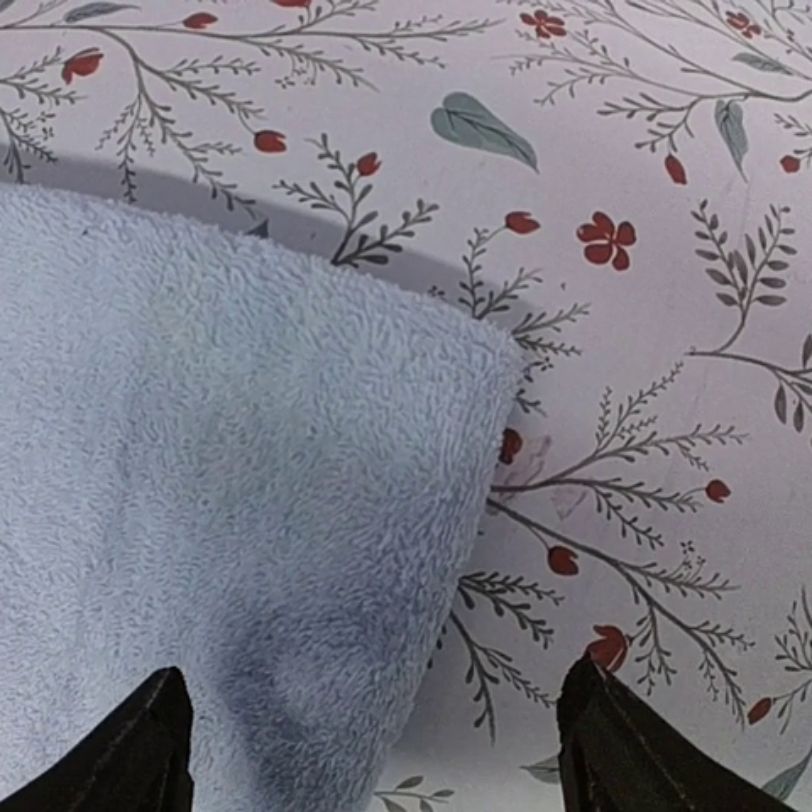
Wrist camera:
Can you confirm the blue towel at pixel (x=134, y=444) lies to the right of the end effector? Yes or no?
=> no
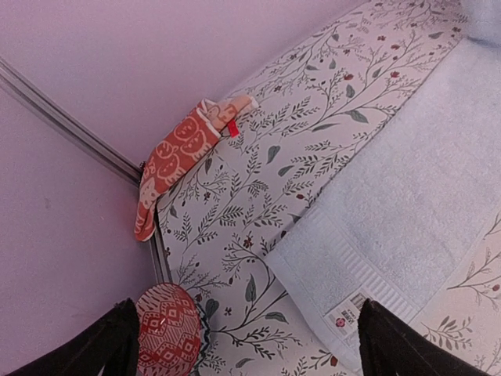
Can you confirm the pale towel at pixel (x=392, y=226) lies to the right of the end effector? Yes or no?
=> yes
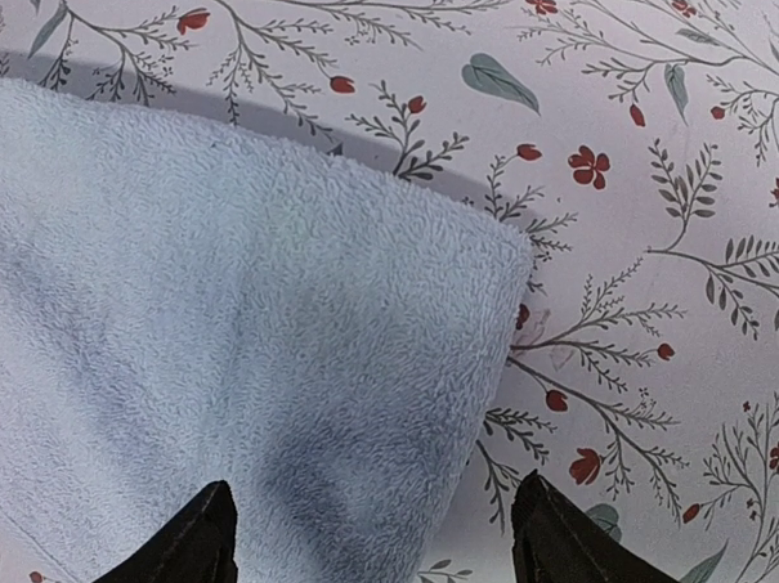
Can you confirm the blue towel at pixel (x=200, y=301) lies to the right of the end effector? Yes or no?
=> no
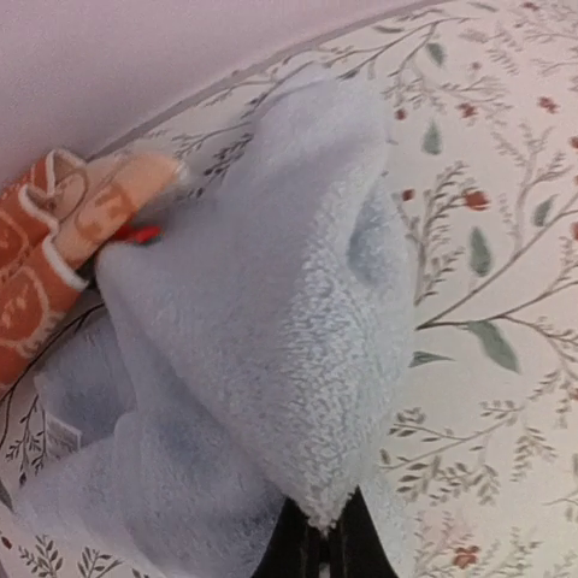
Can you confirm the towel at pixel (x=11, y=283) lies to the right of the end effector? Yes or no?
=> no
